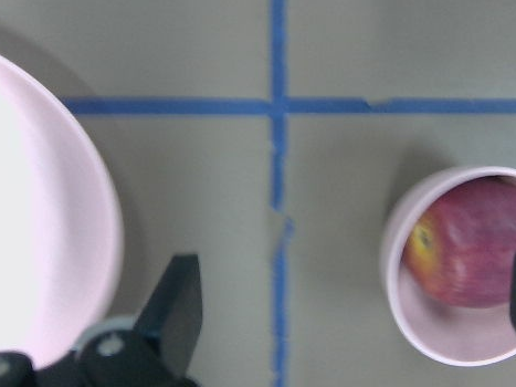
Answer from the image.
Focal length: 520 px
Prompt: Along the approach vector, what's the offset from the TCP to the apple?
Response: Roughly 0.114 m

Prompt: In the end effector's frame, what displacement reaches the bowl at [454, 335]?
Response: 0.067 m to the right, 0.103 m down, 0.132 m forward

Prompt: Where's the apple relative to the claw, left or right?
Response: Right

